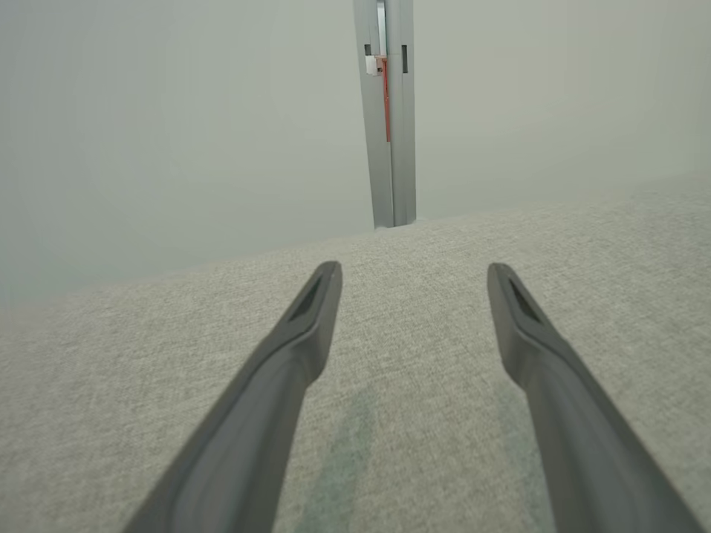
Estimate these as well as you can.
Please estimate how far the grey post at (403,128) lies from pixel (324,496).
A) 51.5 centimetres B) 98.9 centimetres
A
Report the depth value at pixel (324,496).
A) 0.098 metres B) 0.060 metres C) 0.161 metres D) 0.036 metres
A
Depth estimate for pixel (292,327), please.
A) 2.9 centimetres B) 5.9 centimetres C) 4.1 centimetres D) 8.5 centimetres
D
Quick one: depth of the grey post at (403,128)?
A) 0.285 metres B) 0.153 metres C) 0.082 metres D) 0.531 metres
D
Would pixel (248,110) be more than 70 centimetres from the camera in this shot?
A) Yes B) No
B
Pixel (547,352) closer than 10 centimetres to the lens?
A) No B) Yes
B
